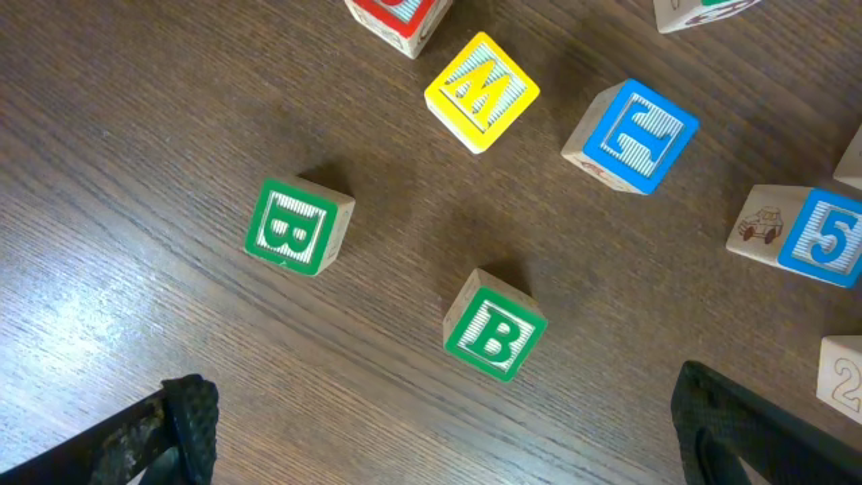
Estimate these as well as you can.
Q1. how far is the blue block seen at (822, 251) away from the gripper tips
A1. 15.7 centimeters.

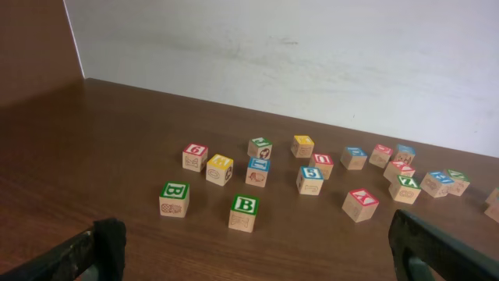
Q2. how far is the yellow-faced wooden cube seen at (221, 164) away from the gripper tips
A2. 27.3 centimeters.

